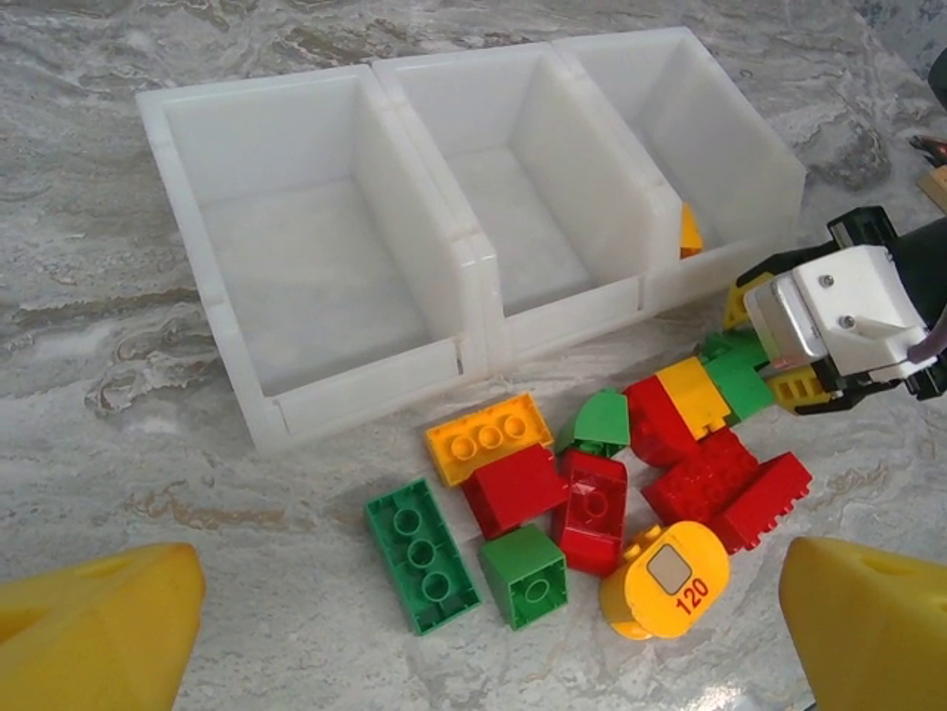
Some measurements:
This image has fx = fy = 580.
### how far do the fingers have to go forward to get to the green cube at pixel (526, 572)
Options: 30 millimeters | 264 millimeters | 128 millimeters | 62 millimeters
128 millimeters

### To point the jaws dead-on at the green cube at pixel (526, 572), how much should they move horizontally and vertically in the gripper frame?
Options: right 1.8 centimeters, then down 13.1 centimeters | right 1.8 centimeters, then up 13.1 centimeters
right 1.8 centimeters, then down 13.1 centimeters

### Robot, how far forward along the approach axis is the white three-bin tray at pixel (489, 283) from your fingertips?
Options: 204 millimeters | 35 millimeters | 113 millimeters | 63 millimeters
204 millimeters

